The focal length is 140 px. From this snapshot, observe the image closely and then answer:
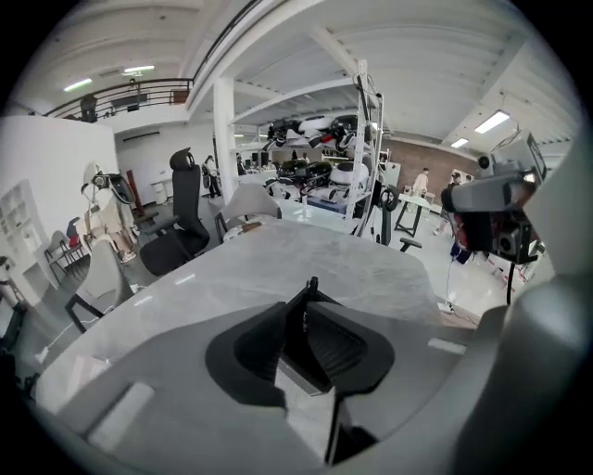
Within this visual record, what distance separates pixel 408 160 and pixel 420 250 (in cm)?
424.2

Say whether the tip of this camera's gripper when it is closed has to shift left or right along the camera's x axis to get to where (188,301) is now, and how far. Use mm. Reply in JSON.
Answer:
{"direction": "left", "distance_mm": 266}

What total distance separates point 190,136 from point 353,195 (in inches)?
223.40

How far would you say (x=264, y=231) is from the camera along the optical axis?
1.867 ft

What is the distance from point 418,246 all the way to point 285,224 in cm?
131.8

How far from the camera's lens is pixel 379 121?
3.305 ft

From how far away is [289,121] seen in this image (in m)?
1.142

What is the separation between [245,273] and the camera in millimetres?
363

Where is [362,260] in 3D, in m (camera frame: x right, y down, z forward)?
(0.208, 0.078, 0.411)

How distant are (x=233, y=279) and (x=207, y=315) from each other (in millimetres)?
113

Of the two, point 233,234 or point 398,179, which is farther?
point 398,179

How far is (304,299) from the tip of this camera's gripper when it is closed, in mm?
47

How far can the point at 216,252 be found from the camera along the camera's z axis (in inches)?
17.34

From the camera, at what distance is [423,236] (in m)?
2.679

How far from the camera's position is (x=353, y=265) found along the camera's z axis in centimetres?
39.0

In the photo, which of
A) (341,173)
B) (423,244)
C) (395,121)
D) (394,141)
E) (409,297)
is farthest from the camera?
(394,141)

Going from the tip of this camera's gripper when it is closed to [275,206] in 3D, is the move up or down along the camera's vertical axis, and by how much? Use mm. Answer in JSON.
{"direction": "up", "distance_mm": 297}

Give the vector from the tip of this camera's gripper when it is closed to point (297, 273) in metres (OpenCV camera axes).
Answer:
(-0.004, 0.049, 0.259)

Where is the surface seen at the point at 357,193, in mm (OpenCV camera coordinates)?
(505, -349, 1086)

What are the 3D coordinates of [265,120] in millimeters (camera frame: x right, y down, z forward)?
(-457, -1707, 1704)

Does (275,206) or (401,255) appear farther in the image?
(275,206)

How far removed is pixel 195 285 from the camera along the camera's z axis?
31.4 cm

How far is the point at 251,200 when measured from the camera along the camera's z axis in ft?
3.895

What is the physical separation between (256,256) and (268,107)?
1.615 meters

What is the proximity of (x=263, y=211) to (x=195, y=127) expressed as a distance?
5.222 metres

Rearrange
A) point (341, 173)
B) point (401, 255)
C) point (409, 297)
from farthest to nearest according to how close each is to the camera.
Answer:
point (341, 173)
point (401, 255)
point (409, 297)
